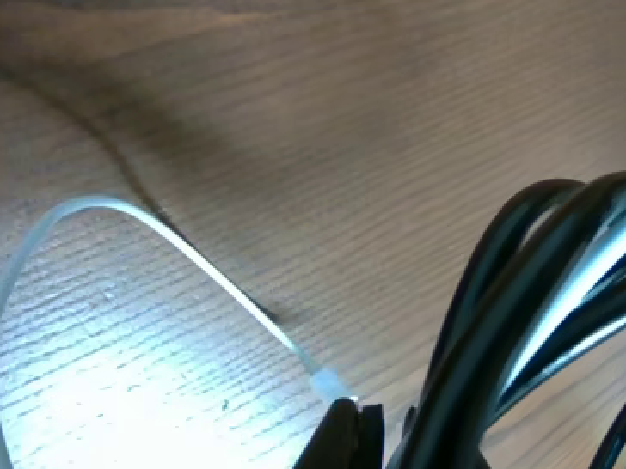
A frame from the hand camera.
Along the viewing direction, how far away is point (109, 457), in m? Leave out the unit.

0.207

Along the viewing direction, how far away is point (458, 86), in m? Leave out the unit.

0.250

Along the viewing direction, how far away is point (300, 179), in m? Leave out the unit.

0.223

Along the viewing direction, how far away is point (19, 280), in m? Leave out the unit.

0.188

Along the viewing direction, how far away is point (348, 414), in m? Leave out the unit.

0.085

